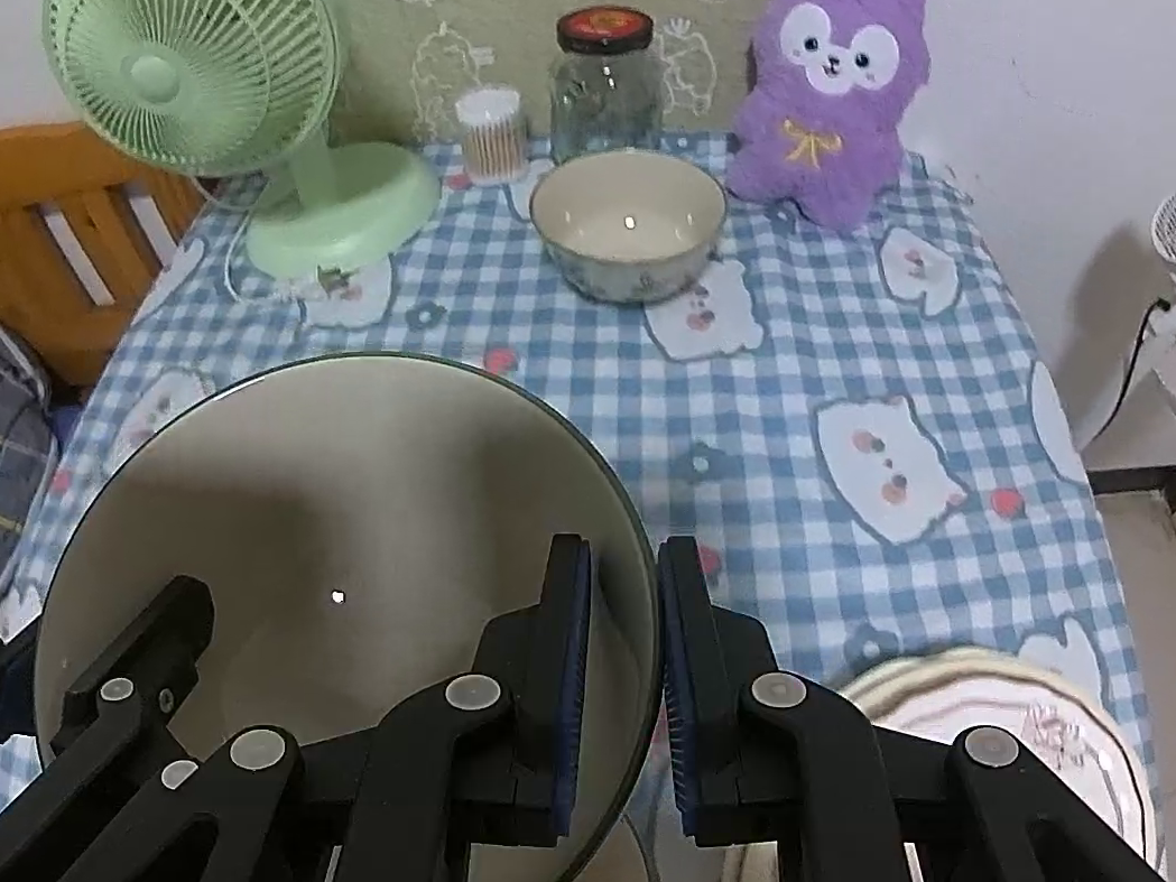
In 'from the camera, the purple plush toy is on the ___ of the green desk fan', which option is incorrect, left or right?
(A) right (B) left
(B) left
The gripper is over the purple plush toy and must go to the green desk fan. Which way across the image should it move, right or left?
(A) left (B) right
(A) left
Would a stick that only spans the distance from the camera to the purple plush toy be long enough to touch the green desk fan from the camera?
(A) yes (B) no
(A) yes
